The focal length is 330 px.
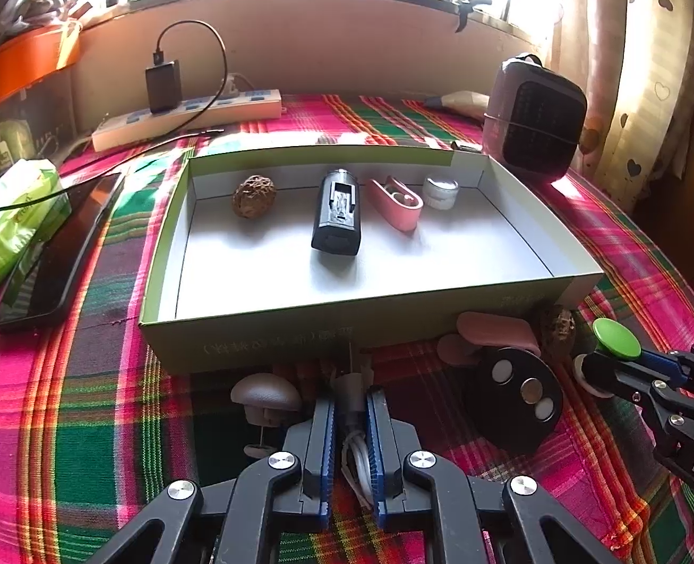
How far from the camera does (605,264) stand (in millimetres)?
230

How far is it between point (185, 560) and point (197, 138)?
0.38m

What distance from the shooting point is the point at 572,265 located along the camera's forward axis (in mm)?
180

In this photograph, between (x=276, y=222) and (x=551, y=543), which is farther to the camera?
(x=276, y=222)

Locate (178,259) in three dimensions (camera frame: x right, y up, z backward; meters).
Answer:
(-0.092, 0.014, -0.163)

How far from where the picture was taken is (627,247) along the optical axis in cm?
26.7

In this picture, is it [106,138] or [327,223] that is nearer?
[327,223]

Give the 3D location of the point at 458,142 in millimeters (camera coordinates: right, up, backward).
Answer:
(132, 170, -354)

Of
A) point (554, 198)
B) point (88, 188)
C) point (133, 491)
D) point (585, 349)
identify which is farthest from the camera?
point (554, 198)

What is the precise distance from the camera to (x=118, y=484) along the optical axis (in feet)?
0.29

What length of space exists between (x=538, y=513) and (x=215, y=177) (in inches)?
9.63

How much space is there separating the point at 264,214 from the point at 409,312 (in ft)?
0.41

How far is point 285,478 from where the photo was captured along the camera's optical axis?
0.224 feet

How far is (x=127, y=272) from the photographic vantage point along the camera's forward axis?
168mm

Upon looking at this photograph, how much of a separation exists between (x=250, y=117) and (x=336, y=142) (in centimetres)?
13.2

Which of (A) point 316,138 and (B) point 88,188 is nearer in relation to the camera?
(B) point 88,188

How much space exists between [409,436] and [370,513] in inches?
1.61

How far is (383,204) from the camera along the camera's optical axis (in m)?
0.22

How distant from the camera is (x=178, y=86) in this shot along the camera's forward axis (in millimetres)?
333

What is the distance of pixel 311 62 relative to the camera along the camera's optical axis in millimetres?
466

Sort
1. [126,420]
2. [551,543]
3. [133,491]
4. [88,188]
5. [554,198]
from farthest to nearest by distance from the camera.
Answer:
[554,198] > [88,188] > [126,420] > [133,491] > [551,543]

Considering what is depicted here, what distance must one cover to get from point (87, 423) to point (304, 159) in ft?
0.68

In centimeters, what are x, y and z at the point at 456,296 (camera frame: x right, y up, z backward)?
(4.5, -0.5, -13.0)
